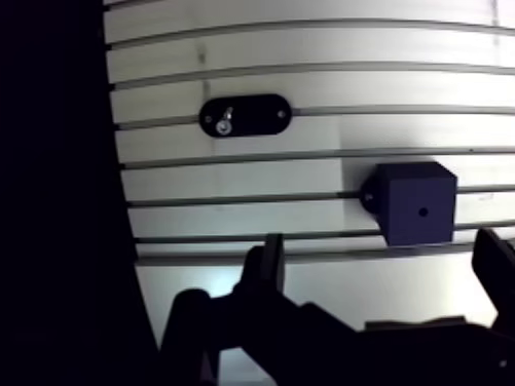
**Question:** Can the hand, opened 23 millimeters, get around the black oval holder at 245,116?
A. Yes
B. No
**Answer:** B

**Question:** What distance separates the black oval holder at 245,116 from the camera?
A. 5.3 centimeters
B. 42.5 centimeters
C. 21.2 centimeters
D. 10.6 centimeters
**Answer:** B

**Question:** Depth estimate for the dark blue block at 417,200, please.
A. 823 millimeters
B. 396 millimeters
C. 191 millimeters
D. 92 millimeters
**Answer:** B

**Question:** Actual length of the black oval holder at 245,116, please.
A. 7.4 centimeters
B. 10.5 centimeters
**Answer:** B

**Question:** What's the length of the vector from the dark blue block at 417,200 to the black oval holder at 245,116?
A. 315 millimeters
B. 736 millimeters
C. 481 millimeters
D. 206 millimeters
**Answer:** D

